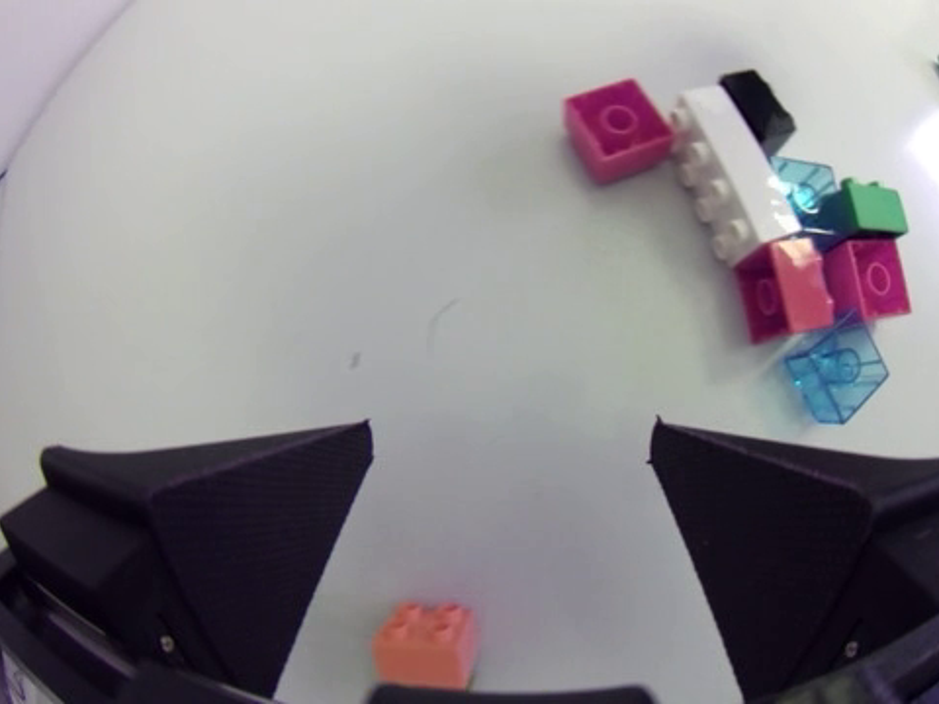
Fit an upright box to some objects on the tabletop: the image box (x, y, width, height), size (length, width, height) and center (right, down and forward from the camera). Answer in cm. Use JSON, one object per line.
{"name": "pink toy brick", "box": [734, 239, 99, 105], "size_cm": [3.2, 2.4, 3.1], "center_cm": [10.9, -1.9, 12.9]}
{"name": "white toy brick", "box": [671, 86, 131, 180], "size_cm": [6.3, 2.8, 3.1], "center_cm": [9.2, -6.3, 13.7]}
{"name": "pink toy brick", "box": [563, 80, 110, 104], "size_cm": [3.7, 3.7, 2.3], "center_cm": [5.5, -8.2, 15.0]}

